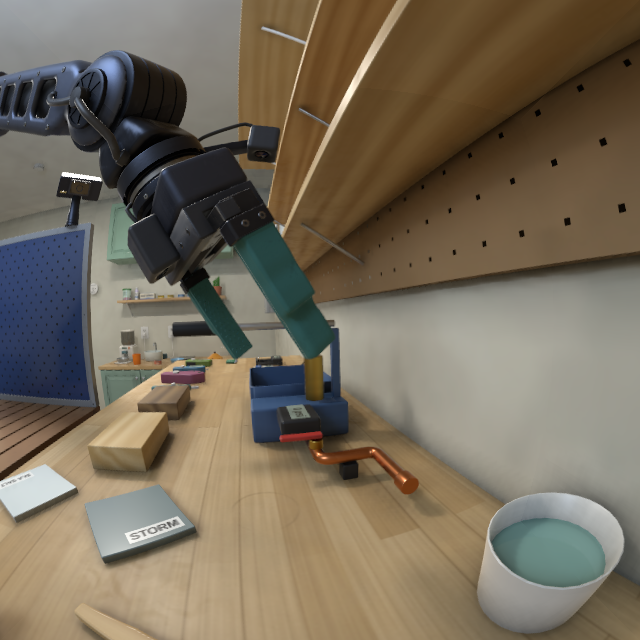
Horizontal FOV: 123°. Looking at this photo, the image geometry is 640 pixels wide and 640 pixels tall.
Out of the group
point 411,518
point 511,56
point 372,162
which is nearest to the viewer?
point 511,56

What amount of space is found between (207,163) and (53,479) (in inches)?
16.17

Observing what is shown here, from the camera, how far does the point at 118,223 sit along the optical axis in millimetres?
2258

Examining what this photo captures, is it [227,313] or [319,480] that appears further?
[319,480]

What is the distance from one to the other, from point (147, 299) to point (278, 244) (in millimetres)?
2813

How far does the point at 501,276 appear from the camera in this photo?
0.257m

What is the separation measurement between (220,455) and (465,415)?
0.344 m

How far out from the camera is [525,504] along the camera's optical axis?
16.1 centimetres

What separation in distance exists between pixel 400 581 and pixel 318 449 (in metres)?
0.200

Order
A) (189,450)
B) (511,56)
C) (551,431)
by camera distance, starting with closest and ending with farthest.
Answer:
(511,56) < (551,431) < (189,450)

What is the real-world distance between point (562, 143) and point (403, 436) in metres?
0.449

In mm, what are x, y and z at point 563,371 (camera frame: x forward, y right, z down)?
(186, 201, 43)

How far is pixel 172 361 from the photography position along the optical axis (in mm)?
2272

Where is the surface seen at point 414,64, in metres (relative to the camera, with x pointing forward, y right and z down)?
(0.149, 0.067, -0.182)

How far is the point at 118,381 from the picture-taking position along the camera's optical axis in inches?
83.36

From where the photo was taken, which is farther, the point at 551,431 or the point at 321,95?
the point at 321,95

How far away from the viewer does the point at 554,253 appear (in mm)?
178

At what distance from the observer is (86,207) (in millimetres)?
2402

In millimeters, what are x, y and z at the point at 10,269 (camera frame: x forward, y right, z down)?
(621, -1081, -176)

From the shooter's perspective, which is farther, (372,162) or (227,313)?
(372,162)

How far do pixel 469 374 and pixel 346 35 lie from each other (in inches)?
21.43

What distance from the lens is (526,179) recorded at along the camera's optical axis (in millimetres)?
192

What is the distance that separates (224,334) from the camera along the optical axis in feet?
0.824
